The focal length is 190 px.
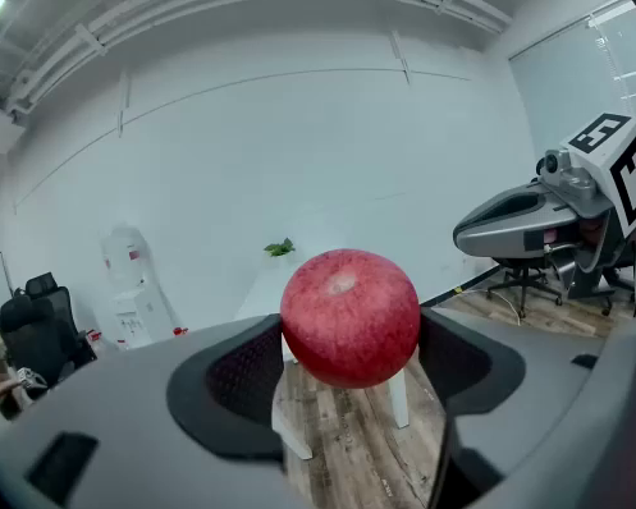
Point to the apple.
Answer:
(352,317)

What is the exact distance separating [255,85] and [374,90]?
2.943 ft

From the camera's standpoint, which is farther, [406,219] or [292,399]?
[406,219]

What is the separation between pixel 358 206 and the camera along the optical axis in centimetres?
133.0

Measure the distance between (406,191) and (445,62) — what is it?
142.7 centimetres

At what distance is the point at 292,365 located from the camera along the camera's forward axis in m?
1.437

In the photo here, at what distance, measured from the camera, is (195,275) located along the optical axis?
137.9 centimetres

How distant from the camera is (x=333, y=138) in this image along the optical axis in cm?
119.5

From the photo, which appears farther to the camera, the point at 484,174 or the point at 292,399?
the point at 484,174

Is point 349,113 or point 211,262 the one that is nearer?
point 349,113

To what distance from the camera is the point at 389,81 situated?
3.546 feet

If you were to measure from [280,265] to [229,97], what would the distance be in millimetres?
1255

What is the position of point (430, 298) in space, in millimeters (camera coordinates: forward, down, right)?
(1569, 428, 996)

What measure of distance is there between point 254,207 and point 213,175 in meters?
0.373

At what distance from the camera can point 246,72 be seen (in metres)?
1.021

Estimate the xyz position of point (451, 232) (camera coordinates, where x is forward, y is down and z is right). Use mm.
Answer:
(1430, -166, 1148)

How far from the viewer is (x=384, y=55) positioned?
1013 mm

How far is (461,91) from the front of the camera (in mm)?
1098
